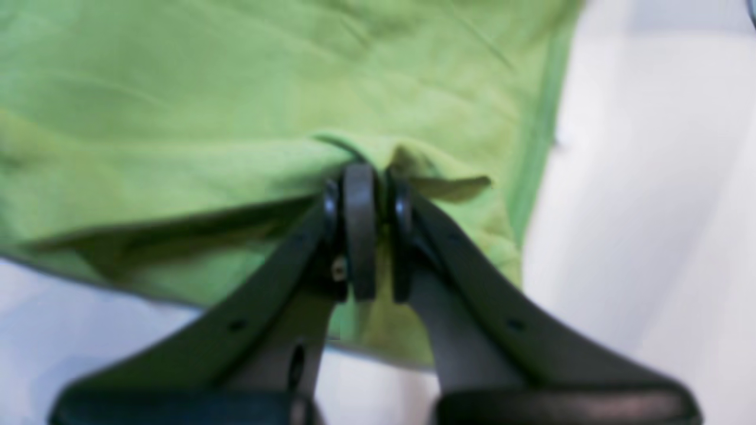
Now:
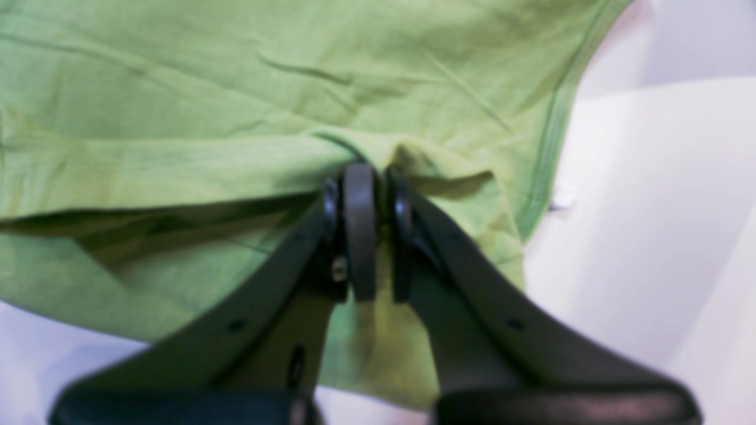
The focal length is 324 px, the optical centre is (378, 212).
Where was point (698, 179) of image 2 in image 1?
[687, 131]
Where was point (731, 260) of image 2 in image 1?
[718, 210]
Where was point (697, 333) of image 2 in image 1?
[688, 279]
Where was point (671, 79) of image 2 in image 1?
[662, 35]
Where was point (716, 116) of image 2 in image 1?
[704, 72]
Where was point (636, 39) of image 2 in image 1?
out of view
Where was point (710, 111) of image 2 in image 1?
[698, 68]
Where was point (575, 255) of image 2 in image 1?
[574, 198]
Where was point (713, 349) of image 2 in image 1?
[702, 295]
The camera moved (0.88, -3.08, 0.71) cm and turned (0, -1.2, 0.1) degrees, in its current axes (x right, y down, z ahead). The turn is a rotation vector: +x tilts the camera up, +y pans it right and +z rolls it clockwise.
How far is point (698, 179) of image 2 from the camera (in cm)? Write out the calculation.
Match in image 1: (687, 131)
Lens distortion: small
Corrected for the turn = (687, 131) rotated by (0, 1.2, -0.1) degrees = (700, 129)
Parallax in y = 129 - 179 = -50 px
Pixels from centre = 129 - 212 = -83 px
Depth = (focal length * move down - pixels from centre * move ahead) / parallax = (324 * (-3.08) - (-83) * 0.71) / (-50) = (-997.92 - (-58.93)) / (-50) = -938.99 / (-50) = 18.8 cm
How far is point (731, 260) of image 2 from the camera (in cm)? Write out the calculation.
Match in image 1: (718, 210)
Lens distortion: too large to triangulate
Depth by eye ≈ 19.2 cm
